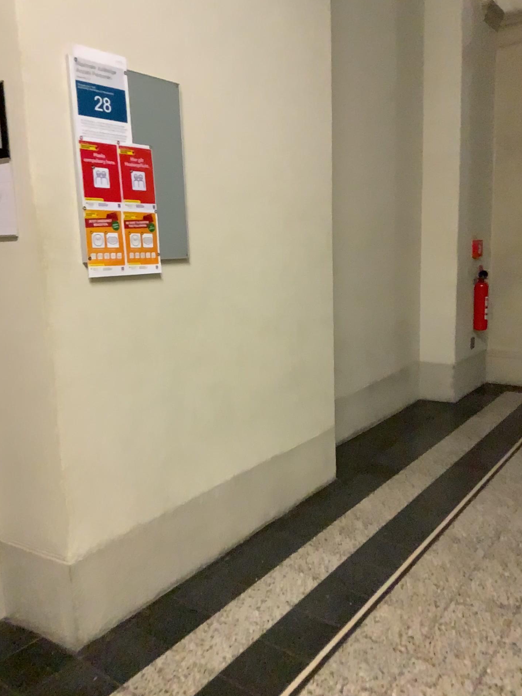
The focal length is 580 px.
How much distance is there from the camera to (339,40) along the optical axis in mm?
3406

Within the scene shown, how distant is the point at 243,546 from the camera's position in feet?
8.18

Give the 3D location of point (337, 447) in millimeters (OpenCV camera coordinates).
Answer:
(483, 632, 3696)

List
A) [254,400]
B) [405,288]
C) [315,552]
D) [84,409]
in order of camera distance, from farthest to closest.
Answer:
[405,288]
[254,400]
[315,552]
[84,409]

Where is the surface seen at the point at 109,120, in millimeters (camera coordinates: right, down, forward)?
(-476, -712, 1809)

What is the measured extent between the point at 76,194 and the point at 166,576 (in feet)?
4.66

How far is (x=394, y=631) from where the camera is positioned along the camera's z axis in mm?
1895

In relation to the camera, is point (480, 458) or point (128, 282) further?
point (480, 458)

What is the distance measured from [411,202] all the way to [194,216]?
2668mm

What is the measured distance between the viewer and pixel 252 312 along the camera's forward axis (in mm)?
2525

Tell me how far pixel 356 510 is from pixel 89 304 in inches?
64.6

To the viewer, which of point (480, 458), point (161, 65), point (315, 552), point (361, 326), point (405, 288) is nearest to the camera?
point (161, 65)

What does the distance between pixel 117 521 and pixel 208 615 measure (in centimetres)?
45

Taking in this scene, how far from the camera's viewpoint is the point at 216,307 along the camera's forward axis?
91.7 inches

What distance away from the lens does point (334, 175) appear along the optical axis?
3466mm

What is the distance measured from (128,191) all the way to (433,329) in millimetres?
3242

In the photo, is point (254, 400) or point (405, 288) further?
point (405, 288)

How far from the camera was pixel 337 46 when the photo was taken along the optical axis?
3388 millimetres

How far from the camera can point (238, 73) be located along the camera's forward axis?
2318 mm

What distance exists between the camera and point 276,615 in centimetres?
200

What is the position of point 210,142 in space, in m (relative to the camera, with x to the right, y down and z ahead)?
(-0.19, -0.79, 2.22)

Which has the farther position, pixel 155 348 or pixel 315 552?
pixel 315 552

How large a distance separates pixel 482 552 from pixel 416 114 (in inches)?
126
